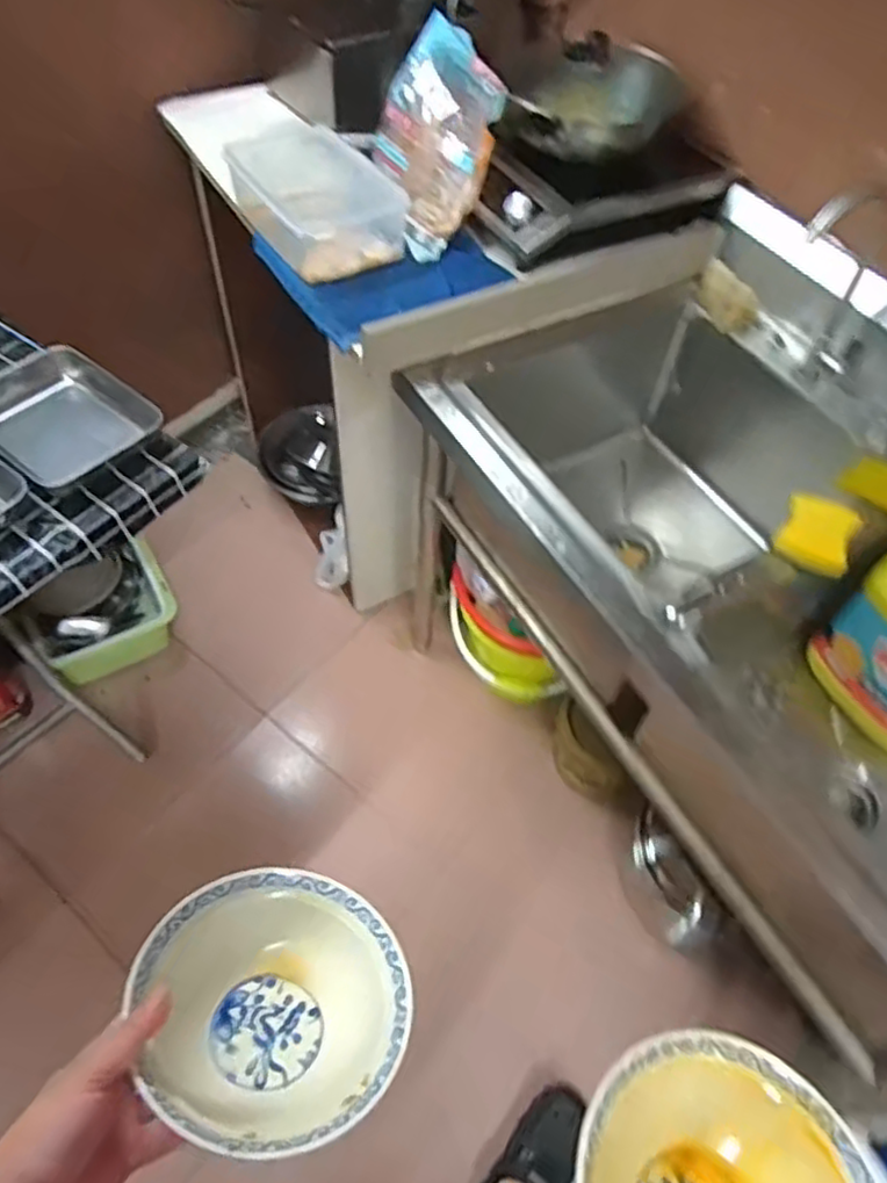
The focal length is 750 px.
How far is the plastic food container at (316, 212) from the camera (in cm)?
118.3
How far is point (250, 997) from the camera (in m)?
0.493
